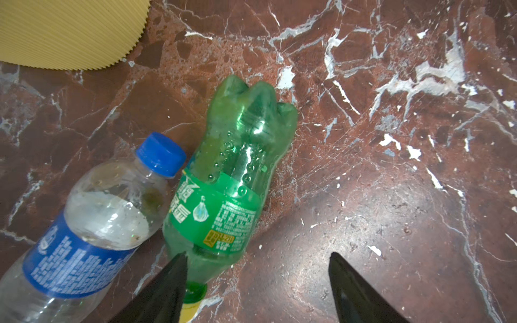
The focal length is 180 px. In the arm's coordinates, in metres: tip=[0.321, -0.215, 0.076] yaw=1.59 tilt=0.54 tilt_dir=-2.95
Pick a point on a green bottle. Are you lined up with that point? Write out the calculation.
Green bottle: at (218, 201)
Spot straight below the gripper: (263, 227)
Error right in the image: about -0.022 m
Error up in the image: about 0.030 m
Image right, in the arm's axes = (cos(yaw), sin(yaw)) = (cos(1.59), sin(1.59)) = (-0.019, 1.000)
Image up, in the arm's axes = (-sin(yaw), cos(yaw)) = (-1.000, -0.019)
Move = error right * image right + error up * image up = -0.022 * (-0.019, 1.000) + 0.030 * (-1.000, -0.019) = (-0.030, -0.023) m
Goal = tip + move = (0.321, -0.215) + (-0.030, -0.023) = (0.291, -0.238) m
Length of the move = sqrt((-0.030)^2 + (-0.023)^2) = 0.038 m
Lined up (within 0.02 m)? 0.038 >= 0.02, so no
